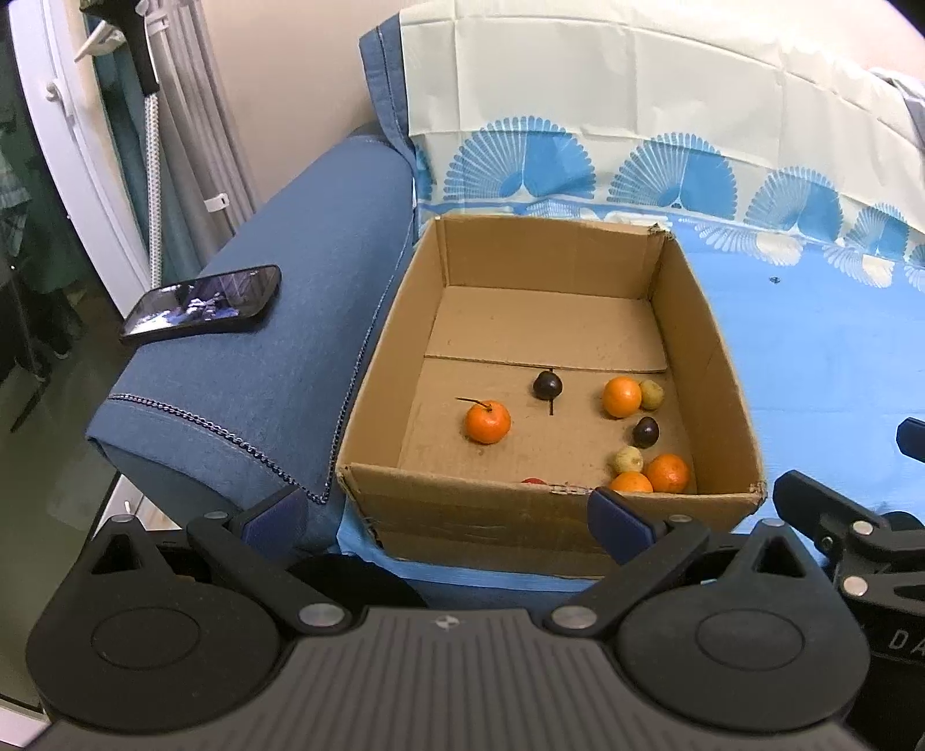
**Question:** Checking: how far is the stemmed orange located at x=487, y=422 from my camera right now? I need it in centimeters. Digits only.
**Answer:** 36.3

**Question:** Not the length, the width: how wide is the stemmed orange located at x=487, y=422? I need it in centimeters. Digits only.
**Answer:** 4.3

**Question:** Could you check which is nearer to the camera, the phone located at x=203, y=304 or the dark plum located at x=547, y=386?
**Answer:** phone

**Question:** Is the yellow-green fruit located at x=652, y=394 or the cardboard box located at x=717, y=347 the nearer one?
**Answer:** cardboard box

